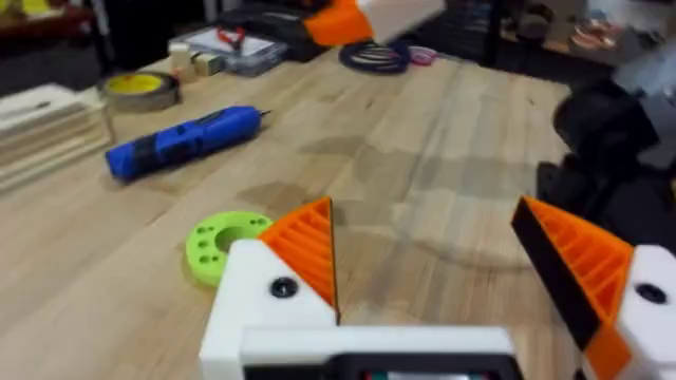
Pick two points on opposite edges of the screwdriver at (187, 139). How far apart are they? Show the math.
Actual size ≈ 4.6 cm
Edges: (182, 123), (195, 159)
Size in the image = √((195 - 182)² + (159 - 123)²) = 38 px
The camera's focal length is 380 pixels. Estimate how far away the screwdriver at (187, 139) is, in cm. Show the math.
Depth = focal length × actual size / size in the image = 380 × 4.6 / 38 = 46.0 cm
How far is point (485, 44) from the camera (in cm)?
138.2
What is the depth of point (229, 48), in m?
0.73
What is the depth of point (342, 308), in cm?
33.5
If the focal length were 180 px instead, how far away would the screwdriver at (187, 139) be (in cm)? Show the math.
Depth = focal length × actual size / size in the image = 180 × 4.6 / 38 = 21.8 cm
